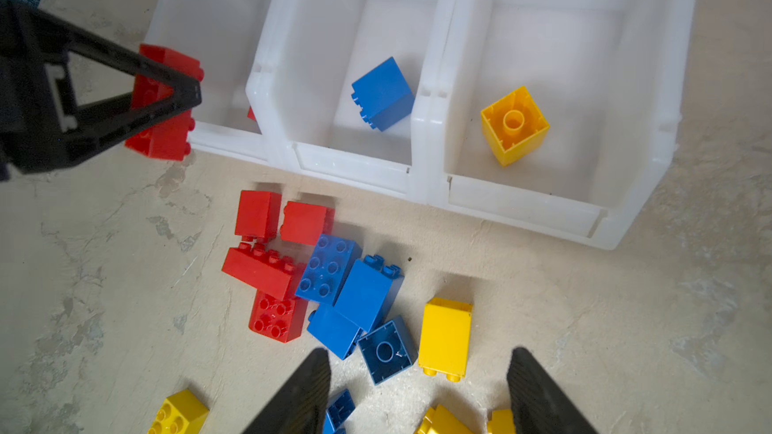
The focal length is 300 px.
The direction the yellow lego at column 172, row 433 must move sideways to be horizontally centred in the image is right.
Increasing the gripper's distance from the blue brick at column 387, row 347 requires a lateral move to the right.
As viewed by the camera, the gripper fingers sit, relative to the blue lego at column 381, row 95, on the right.
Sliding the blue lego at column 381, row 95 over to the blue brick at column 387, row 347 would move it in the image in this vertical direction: down.
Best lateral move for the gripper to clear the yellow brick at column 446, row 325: left.
